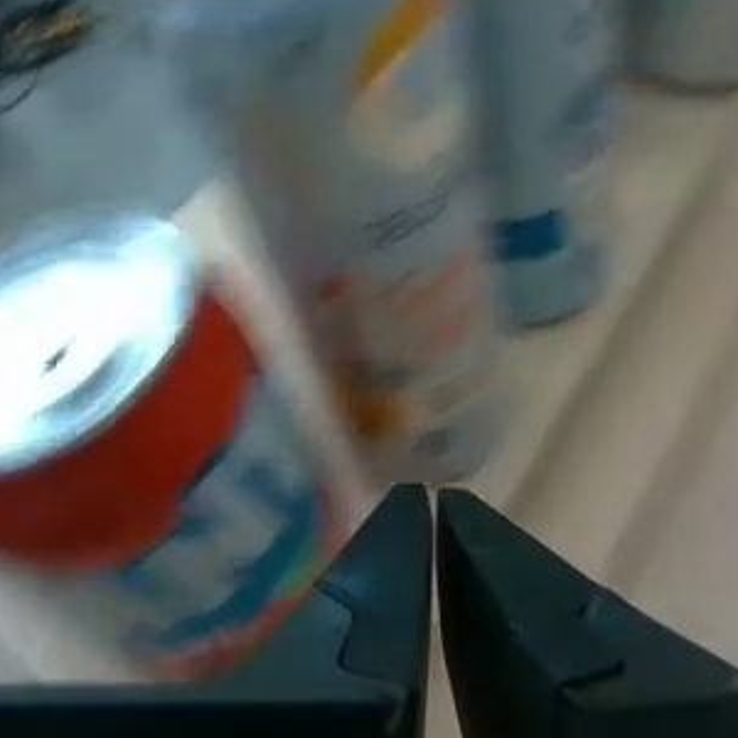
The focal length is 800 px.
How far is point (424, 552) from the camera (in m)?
0.083
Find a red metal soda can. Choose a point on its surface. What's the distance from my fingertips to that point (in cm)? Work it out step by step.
Where the fingertips would meet: at (432, 520), depth ≈ 11.0 cm
Red metal soda can: at (87, 436), depth ≈ 11.4 cm
Ahead = object depth - fingertip depth = 11.4 - 11.0 = 0.4 cm
Right of the fingertips ≈ -4.9 cm
Down from the fingertips ≈ -1.1 cm
Straight-line distance = √(ahead² + right² + down²) = √(0.4² + (-4.9)² + (-1.1)²) = 5.0 cm
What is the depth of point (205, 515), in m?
0.133
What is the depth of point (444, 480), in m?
0.233
